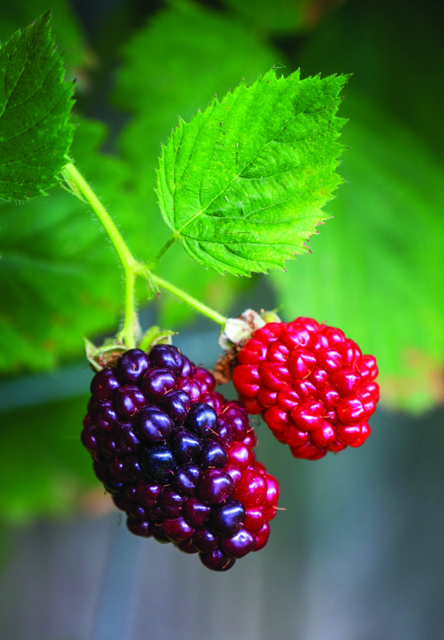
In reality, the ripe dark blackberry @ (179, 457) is 18 millimeters wide.
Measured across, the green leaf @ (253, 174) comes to 21 millimeters.
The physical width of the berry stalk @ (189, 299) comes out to 1 millimeter.
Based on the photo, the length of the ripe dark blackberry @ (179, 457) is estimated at 26 millimeters.
